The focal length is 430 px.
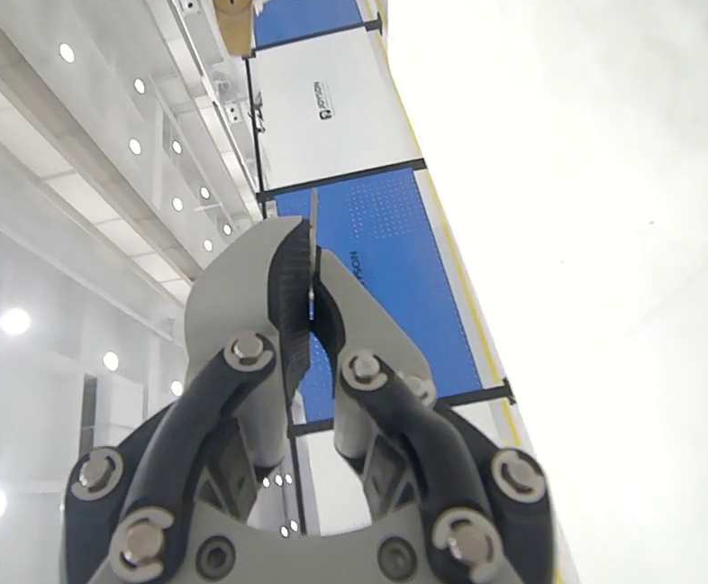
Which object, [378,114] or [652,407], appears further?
[378,114]

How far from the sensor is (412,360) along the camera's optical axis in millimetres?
96

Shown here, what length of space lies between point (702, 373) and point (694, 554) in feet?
0.361

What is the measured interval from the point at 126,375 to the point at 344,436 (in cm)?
589.2

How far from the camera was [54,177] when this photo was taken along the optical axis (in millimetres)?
4345

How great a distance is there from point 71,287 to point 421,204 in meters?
3.892

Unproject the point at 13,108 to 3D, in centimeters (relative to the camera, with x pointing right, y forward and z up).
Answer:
(-318.0, 357.0, 170.2)

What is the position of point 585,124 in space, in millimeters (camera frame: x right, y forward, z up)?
(142, 262, 102)

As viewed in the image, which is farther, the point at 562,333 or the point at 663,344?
the point at 562,333

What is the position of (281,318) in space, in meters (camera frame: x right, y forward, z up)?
(-0.017, 0.102, -0.006)

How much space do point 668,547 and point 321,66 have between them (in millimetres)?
3282

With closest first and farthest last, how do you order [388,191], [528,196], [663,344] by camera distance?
[663,344] → [528,196] → [388,191]

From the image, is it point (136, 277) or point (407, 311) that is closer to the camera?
point (407, 311)

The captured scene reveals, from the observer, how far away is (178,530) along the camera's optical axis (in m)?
0.063

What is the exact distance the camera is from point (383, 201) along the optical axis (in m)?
2.591

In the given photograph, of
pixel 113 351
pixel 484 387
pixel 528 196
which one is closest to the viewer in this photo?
pixel 528 196

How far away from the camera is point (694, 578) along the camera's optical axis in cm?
24.9

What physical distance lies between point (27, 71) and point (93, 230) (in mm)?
1815

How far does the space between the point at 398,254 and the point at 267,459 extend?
2398 mm

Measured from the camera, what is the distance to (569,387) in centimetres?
35.8

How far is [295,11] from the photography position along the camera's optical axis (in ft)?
10.529

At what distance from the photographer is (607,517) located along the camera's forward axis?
0.340m

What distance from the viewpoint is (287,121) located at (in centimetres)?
282.3
